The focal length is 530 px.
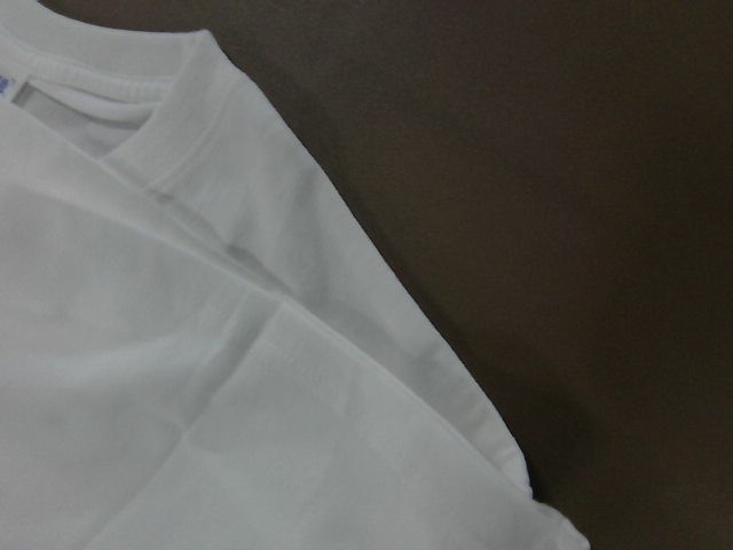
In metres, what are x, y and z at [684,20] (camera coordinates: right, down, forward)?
(0.102, -0.082, 0.170)

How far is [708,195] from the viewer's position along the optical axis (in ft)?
0.55

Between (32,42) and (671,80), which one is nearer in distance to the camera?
(671,80)

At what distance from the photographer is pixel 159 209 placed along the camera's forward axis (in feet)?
0.68

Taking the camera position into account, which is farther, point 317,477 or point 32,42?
point 32,42

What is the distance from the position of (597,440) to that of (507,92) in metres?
0.12

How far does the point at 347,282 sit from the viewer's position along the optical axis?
19.2cm

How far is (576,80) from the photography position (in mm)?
177

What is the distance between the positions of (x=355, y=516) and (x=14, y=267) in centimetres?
17.0

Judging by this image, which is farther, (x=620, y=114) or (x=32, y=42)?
(x=32, y=42)

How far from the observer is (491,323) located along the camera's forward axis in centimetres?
18.2

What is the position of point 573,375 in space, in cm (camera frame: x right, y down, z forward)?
(6.8, 3.4, 17.6)

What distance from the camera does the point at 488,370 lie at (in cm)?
18.2

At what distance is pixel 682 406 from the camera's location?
168 millimetres

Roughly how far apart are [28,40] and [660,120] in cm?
24.8

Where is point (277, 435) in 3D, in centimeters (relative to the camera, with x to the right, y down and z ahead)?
(-3.3, 6.0, 19.4)

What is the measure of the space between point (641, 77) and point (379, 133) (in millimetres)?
88

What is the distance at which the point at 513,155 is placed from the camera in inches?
7.13

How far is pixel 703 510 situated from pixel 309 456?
130 mm

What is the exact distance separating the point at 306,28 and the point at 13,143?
0.438ft

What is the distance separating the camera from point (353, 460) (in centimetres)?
18.6
